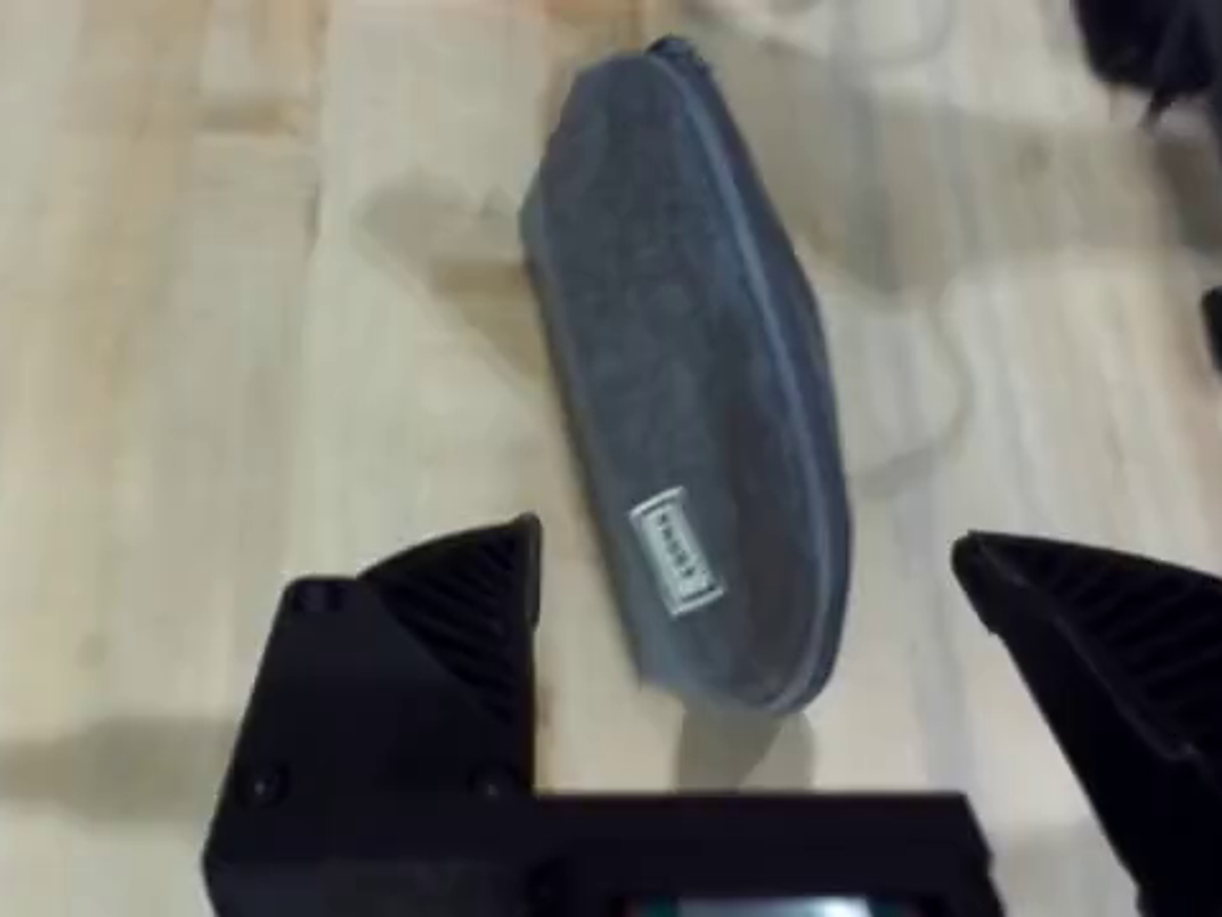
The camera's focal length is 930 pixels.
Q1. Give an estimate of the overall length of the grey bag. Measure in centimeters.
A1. around 21.4 centimetres

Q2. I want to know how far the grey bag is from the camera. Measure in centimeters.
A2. around 29.2 centimetres

